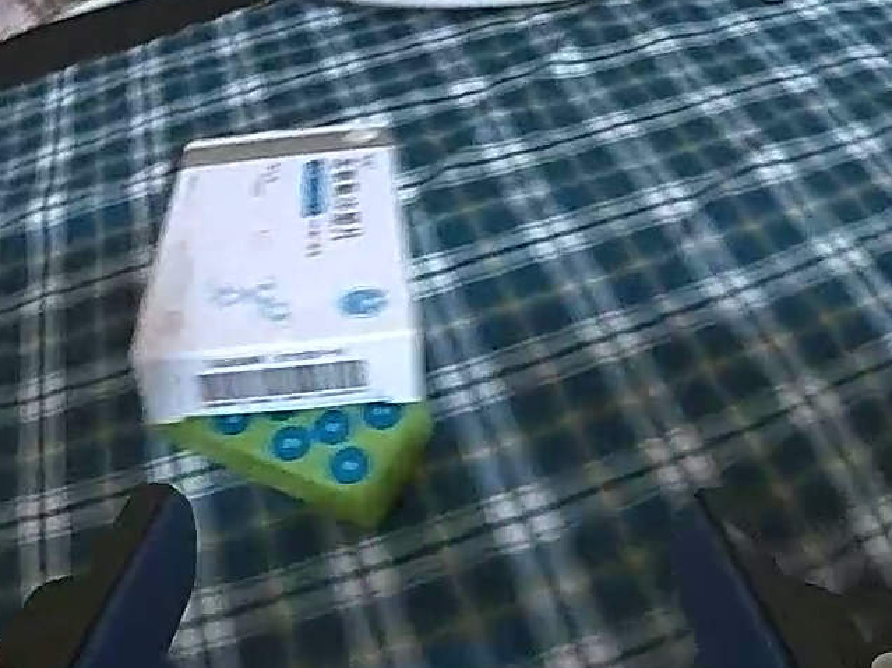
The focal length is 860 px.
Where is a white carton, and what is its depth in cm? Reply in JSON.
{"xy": [286, 274], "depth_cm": 20.0}
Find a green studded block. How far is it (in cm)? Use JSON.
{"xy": [337, 462], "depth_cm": 18.4}
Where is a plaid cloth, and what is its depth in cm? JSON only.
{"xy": [707, 190], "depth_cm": 25.0}
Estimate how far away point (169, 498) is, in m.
0.106
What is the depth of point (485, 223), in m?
0.251
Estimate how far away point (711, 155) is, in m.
0.262
